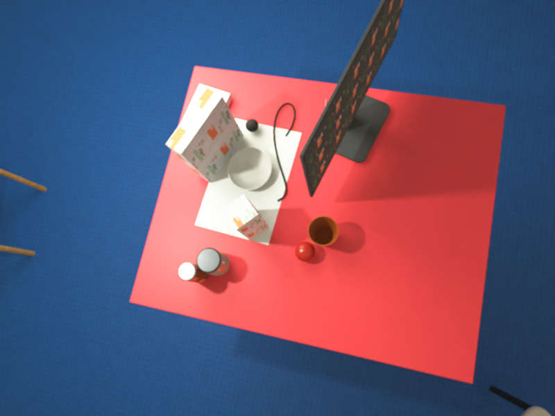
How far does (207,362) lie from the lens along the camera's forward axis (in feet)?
7.135

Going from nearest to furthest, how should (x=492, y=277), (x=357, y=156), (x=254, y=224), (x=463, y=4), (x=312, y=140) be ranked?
1. (x=312, y=140)
2. (x=254, y=224)
3. (x=357, y=156)
4. (x=492, y=277)
5. (x=463, y=4)

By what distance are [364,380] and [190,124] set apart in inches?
60.44

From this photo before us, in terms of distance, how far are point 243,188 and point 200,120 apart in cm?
28.2

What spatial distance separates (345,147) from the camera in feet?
4.451

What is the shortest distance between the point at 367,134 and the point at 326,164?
0.740 feet

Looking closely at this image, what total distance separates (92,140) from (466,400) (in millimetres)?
2430

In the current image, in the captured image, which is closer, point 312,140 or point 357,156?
point 312,140

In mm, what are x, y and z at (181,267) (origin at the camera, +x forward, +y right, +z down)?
(1213, -272, 170)

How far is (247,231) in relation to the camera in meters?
1.221

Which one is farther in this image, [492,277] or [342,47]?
[342,47]

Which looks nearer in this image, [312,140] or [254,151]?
[312,140]

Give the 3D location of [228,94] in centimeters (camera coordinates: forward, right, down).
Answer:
(143.0, -16.3, -37.9)

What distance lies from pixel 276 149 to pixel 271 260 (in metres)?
0.359

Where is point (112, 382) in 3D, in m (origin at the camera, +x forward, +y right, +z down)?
(2.218, -0.857, 0.904)

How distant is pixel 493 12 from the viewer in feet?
7.834

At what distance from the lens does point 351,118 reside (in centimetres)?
125.5

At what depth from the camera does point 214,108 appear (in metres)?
1.157

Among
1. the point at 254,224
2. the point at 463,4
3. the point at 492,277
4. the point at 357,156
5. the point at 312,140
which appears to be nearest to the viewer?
the point at 312,140

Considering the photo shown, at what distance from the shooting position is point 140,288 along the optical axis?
53.38 inches

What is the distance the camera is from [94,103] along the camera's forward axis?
8.565 feet

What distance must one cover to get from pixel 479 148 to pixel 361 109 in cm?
38.0

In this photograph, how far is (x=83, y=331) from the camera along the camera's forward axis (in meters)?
2.299
